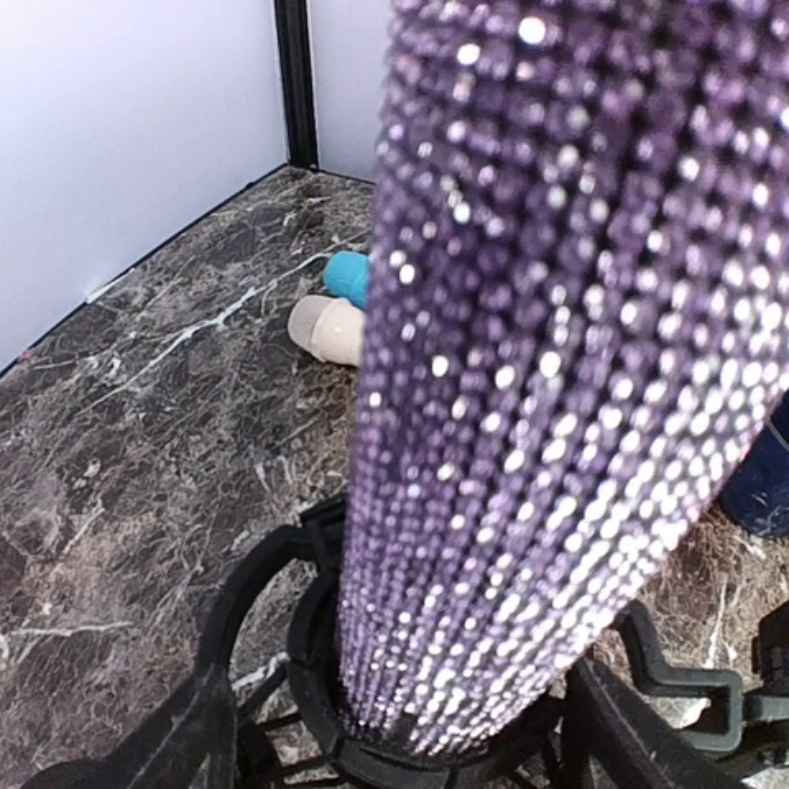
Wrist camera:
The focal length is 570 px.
In the left-right direction, how far is the beige microphone from the fingers? [centimetres] Tell me briefly.
=> 4.8 cm left.
What is the forward (approach-axis) distance from the jaw tips to the beige microphone? [centimetres] Tell me briefly.
=> Something like 32.2 cm.
